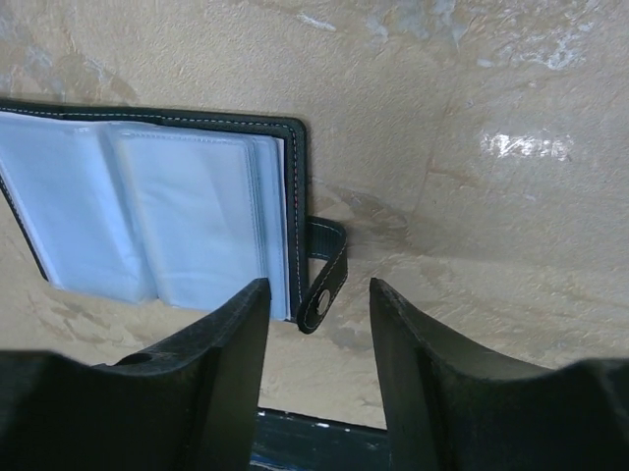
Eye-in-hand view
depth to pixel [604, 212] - 135 millimetres
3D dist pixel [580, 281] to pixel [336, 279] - 97 millimetres
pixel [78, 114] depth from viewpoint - 155 millimetres
